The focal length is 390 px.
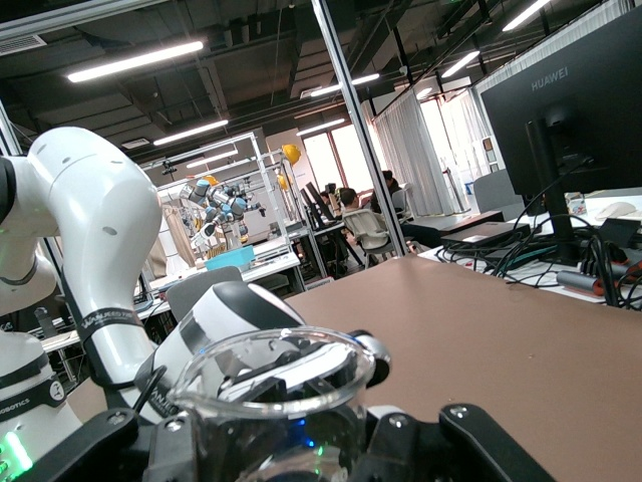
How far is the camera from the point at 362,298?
1.102m

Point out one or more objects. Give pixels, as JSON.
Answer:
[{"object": "clear glossy beaker", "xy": [277, 387]}]

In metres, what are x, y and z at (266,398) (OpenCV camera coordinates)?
(-0.018, 0.048, 0.120)

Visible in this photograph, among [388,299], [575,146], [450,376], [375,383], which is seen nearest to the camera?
[375,383]

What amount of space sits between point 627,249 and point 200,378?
875mm

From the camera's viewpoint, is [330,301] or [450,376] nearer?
[450,376]

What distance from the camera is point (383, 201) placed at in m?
1.428

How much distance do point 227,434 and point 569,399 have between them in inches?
18.62

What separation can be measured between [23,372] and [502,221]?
140.7cm

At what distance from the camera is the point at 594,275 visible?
0.696 metres

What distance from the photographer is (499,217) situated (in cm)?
140.2

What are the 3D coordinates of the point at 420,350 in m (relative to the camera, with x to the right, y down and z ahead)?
(0.171, 0.189, 0.678)

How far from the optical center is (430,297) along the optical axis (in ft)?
3.038

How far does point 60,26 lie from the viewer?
126.9 cm

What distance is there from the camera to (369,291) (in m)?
1.149

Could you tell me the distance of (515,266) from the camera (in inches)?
37.02

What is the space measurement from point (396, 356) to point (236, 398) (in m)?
0.609
